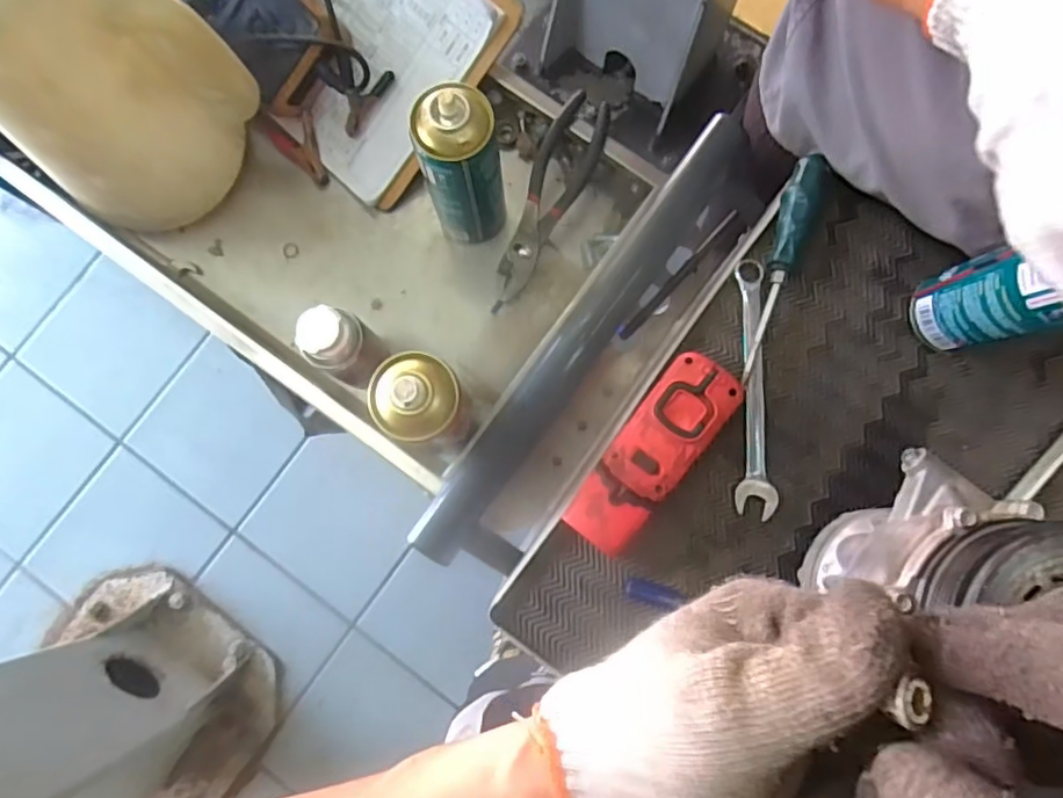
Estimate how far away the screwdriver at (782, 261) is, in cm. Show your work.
Edge pixels: (823, 156), (741, 381)
Physical size parallel to the image plane ≈ 18.8 cm
Apparent size = √((823 − 741)² + (381 − 156)²) = 239 px
Focal length ≈ 680 px
Distance = focal length × physical size ÷ apparent size = 680 × 18.8 ÷ 239 = 53.5 cm
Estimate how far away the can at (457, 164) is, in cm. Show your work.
Edge pixels: (445, 82), (471, 244)
Physical size parallel to the image plane ≈ 13.6 cm
Apparent size = √((471 − 445)² + (244 − 82)²) = 164 px
Distance = focal length × physical size ÷ apparent size = 680 × 13.6 ÷ 164 = 56.4 cm
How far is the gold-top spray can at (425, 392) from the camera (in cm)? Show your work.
Edge pixels: (366, 399), (468, 400)
Physical size parallel to the image plane ≈ 8.0 cm
Apparent size = √((468 − 366)² + (400 − 399)²) = 102 px
Distance = focal length × physical size ÷ apparent size = 680 × 8.0 ÷ 102 = 53.3 cm
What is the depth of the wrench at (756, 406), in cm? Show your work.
Edge pixels: (763, 266), (761, 521)
Physical size parallel to the image plane ≈ 20.2 cm
Apparent size = √((763 − 761)² + (521 − 266)²) = 255 px
Distance = focal length × physical size ÷ apparent size = 680 × 20.2 ÷ 255 = 53.9 cm
